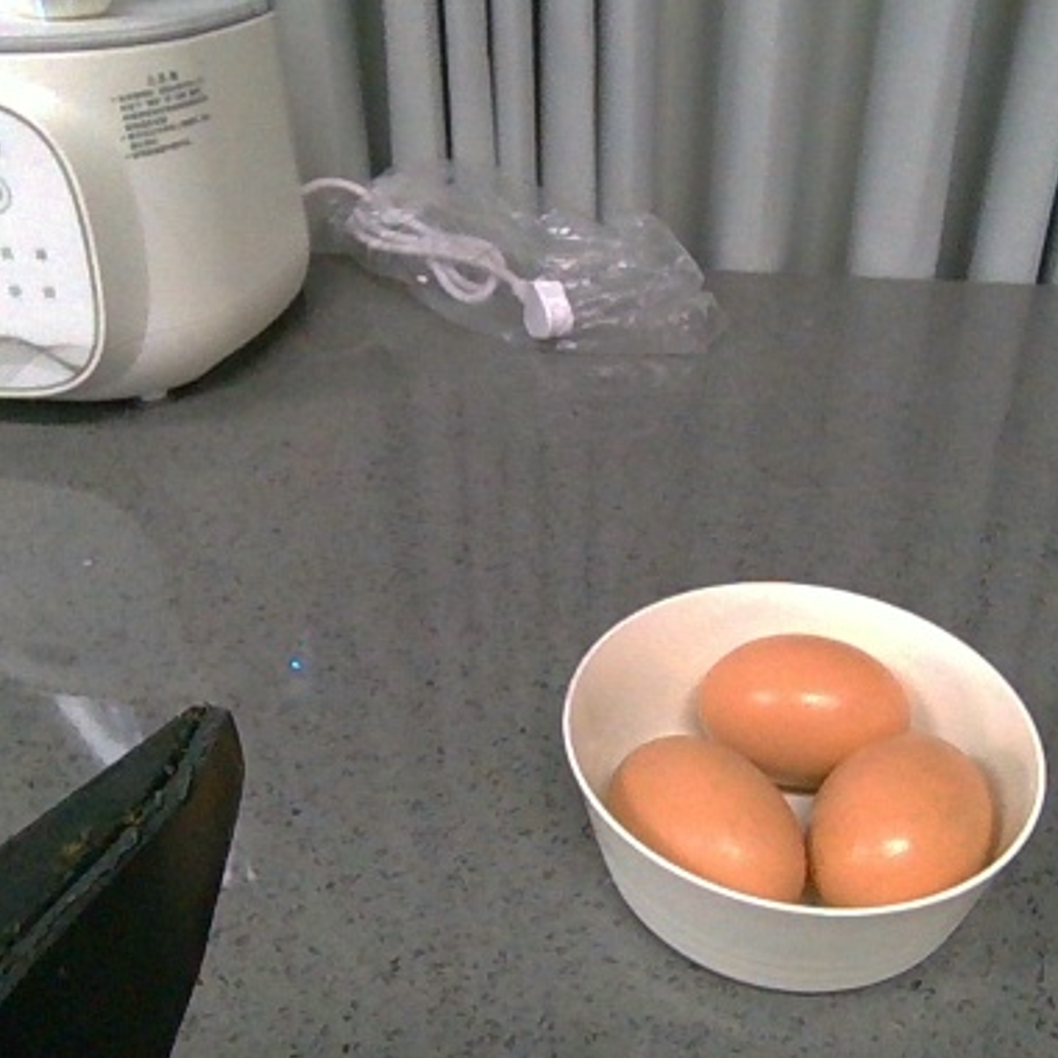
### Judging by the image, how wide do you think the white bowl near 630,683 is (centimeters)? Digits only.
11.5

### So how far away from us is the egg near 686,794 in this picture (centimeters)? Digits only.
26.4

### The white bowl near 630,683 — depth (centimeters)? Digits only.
31.1

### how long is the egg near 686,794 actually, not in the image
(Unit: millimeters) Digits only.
50

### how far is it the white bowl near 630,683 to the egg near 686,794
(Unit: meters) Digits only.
0.052

